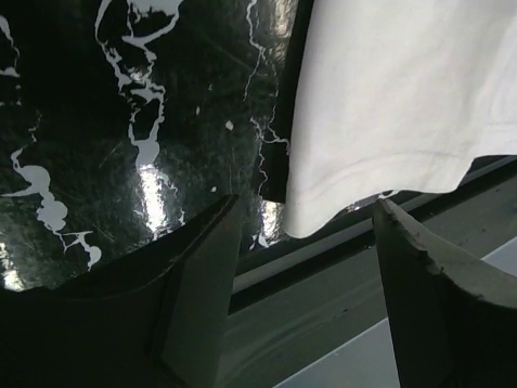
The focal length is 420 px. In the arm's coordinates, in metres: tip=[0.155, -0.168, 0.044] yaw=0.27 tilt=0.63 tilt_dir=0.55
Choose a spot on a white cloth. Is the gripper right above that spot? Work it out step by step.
White cloth: pixel (466, 2)
Spot straight below the gripper: (256, 149)
Offset right in the picture: about 0.100 m
Offset up in the picture: about 0.044 m
Picture right, in the arm's axes = (cos(yaw), sin(yaw)) = (cos(0.27), sin(0.27)) = (0.964, 0.267)
Picture up, in the arm's axes = (-sin(yaw), cos(yaw)) = (-0.267, 0.964)
Move = offset right * picture right + offset up * picture up = 0.100 * (0.964, 0.267) + 0.044 * (-0.267, 0.964) = (0.085, 0.069) m
Goal = tip + move = (0.155, -0.168) + (0.085, 0.069) = (0.240, -0.099) m
Length of the move = sqrt(0.085^2 + 0.069^2) = 0.109 m
Lined up (within 0.02 m)? 0.109 >= 0.02, so no
